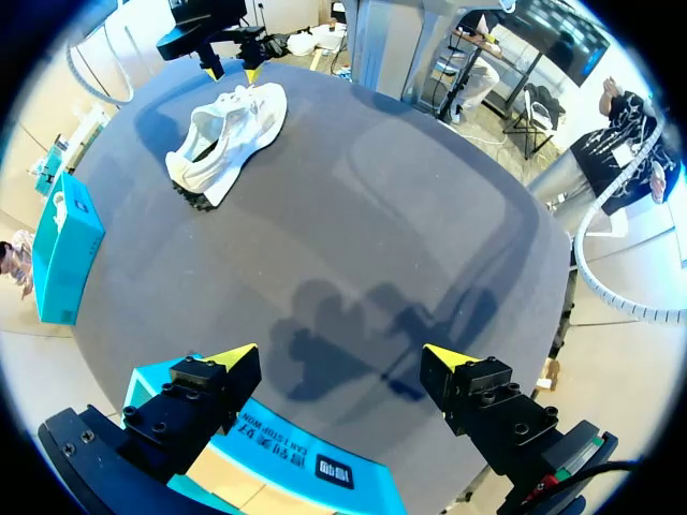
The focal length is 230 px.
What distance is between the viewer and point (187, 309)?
299 mm

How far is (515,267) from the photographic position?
34.1 cm

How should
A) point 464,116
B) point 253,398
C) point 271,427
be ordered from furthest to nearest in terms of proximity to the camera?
1. point 464,116
2. point 253,398
3. point 271,427

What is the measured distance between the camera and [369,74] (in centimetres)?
61.4

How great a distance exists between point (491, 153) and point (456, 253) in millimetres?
1647

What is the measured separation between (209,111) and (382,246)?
373mm

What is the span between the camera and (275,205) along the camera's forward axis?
1.124 ft

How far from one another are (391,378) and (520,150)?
225.6 centimetres

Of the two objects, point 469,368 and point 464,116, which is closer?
point 469,368

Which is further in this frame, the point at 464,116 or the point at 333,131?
the point at 464,116

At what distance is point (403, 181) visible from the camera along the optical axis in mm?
363

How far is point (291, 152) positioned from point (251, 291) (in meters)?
0.25

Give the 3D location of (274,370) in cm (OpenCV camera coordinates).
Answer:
(-9.7, 15.5, 28.9)

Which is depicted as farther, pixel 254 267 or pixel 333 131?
pixel 333 131

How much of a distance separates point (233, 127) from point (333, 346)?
14.21 inches

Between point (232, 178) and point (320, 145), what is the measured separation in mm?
167

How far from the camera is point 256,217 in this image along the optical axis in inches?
13.27

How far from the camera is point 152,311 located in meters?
0.29

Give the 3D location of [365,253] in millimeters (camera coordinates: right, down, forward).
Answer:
(35, -12, 332)

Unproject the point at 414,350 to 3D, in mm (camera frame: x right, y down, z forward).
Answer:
(108, 130, 305)

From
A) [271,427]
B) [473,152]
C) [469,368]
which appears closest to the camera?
[469,368]

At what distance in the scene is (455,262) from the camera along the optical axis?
1.104ft

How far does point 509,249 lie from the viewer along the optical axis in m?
0.35
